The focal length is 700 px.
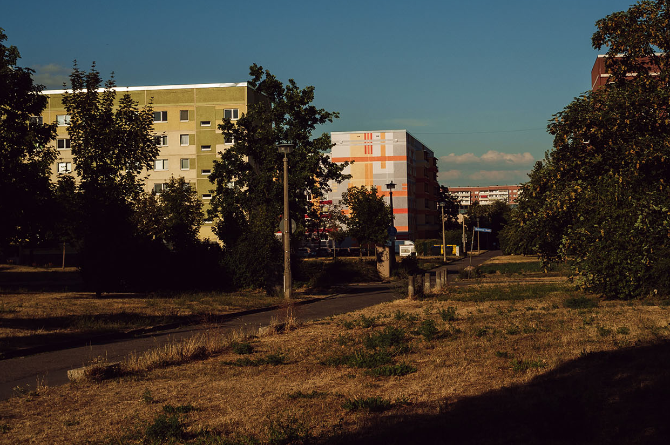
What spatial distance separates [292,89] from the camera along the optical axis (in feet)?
112

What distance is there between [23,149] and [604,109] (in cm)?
2355

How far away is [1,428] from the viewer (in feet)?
27.0

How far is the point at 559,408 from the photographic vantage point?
7.37 meters

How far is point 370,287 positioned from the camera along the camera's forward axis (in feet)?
123

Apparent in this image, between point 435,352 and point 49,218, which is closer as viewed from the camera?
point 435,352

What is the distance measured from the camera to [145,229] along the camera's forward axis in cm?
3640

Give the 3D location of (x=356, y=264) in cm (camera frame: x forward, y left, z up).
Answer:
(4522, -140, -275)

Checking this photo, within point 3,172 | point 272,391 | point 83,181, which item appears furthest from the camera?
point 83,181

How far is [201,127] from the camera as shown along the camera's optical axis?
74.9 m

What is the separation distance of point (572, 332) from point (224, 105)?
64.4 m

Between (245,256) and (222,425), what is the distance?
24.5 m

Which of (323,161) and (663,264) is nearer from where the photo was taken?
(663,264)

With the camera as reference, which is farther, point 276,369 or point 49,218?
point 49,218

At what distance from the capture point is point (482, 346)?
12.8 meters

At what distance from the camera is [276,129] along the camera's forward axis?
34.3m

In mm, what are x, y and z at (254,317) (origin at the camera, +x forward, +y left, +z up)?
(22390, 2535, -3030)

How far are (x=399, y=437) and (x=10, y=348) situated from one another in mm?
11295

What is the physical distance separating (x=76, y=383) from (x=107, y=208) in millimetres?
20843

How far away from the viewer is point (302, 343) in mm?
14663

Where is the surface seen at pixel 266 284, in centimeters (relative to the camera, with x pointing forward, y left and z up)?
(3217, 311, -283)

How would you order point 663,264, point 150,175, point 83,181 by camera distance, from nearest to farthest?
point 663,264 < point 83,181 < point 150,175

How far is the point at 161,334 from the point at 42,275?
37.6 metres
